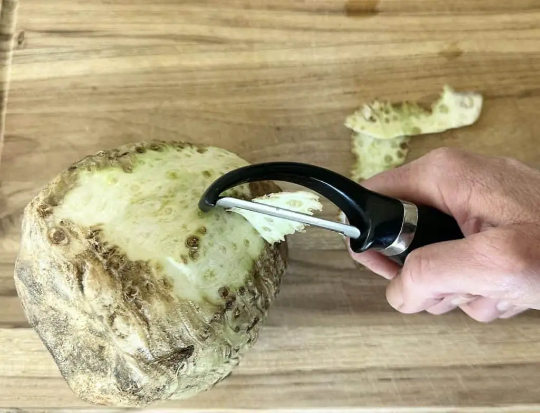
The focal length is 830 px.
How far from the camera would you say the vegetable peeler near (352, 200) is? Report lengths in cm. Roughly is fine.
33
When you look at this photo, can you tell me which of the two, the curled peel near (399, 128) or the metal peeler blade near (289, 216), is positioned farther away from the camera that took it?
curled peel
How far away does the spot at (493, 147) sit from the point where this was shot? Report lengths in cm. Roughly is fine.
43
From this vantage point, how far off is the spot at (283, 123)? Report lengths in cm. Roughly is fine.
44
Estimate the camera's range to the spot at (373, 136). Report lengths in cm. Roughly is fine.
43
